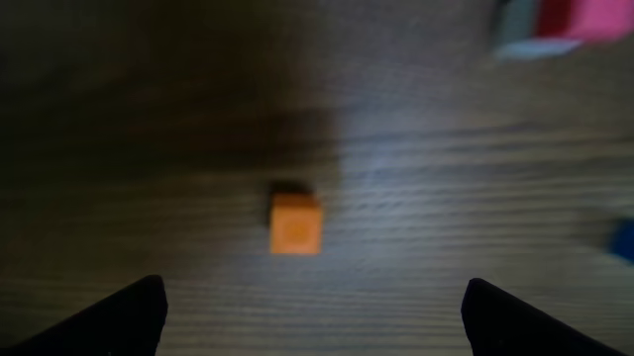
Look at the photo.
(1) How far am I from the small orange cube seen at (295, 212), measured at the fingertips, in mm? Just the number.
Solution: 81
